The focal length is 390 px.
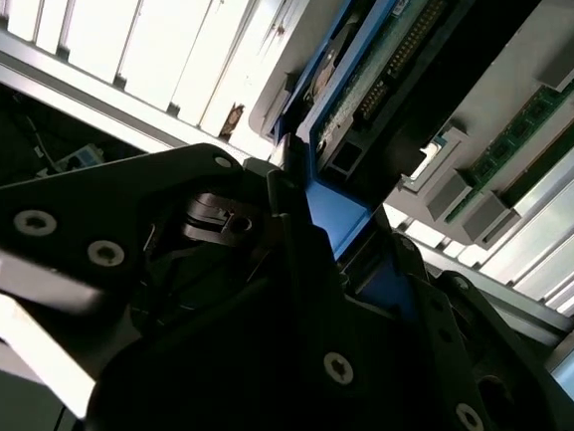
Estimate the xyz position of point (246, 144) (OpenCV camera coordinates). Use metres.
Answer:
(-0.030, -0.052, 0.290)

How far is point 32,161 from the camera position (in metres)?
1.227

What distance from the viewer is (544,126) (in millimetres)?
264

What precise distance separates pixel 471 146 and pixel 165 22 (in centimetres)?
22.2

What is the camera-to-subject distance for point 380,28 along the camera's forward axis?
0.128m

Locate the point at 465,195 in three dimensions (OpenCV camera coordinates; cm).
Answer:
(12.3, -1.4, 26.9)

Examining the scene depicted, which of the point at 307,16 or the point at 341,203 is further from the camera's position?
the point at 307,16

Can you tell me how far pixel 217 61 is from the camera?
10.24 inches

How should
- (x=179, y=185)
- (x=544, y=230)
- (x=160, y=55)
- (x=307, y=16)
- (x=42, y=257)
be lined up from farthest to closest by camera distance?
(x=544, y=230) → (x=160, y=55) → (x=307, y=16) → (x=179, y=185) → (x=42, y=257)

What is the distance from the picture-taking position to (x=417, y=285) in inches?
3.96

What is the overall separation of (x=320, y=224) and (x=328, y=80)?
0.075 m

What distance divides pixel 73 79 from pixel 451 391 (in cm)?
29.3

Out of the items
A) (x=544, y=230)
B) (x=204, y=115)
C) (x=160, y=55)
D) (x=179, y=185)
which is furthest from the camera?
(x=544, y=230)

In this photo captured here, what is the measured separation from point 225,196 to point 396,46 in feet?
0.210

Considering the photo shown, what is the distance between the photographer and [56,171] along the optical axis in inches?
48.79

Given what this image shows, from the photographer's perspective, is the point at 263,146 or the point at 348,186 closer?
the point at 348,186

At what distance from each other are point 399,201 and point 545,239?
0.137 metres

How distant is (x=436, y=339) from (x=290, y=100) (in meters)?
0.180

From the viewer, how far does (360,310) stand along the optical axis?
9.2 cm

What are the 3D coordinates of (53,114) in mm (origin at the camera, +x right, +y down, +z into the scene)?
(-691, -297, 1151)

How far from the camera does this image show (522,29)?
0.233 metres

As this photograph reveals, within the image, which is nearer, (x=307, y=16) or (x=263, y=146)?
(x=307, y=16)

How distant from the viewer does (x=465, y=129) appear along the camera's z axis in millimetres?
267
